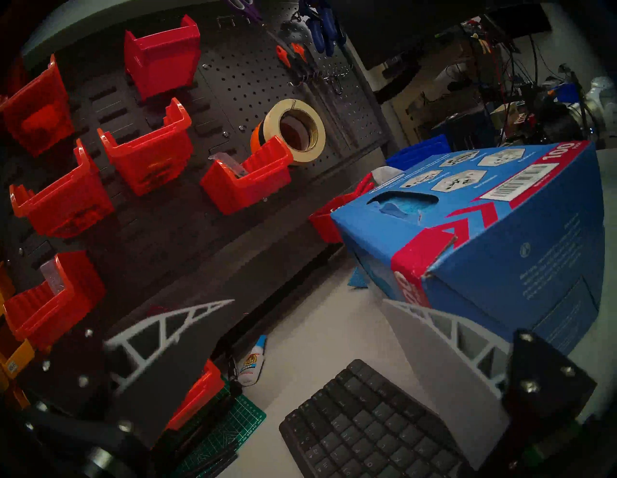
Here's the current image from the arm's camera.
> How far away from the viewer does the spot at pixel (456, 355) sit (millimetres)? No need to be exact.
61 mm
> How much distance separates the camera from the spot at pixel (442, 379) (millimetres)? No need to be exact.
68 mm
> How far would I have to move to get from the spot at pixel (442, 379) to the spot at pixel (110, 242) in a straight line (millimetres)? No need to be exact.
451 mm
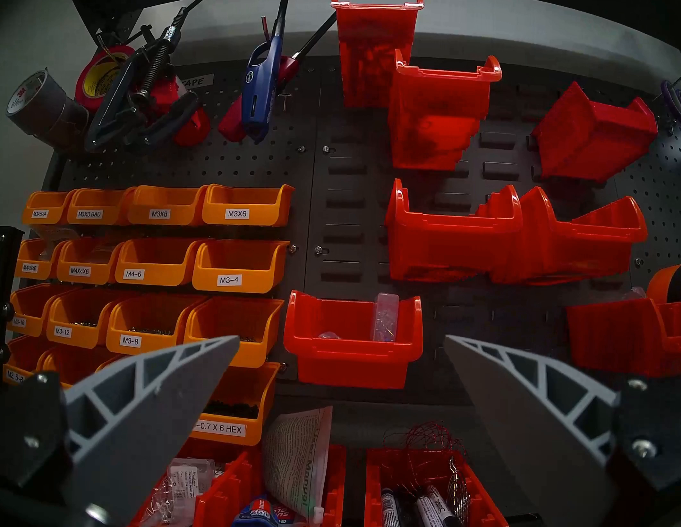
> How far away from the viewer does the spot at pixel (140, 423) sit (millimetres)? No need to be exact.
63 mm
> How much distance separates the camera from the spot at pixel (304, 224) (millimetres)? No need to be exact.
422 mm
> How far would I have to move to get from the spot at pixel (304, 224) to the spot at pixel (408, 224) in a straight line (millimetres)? No need to be exact.
205 mm
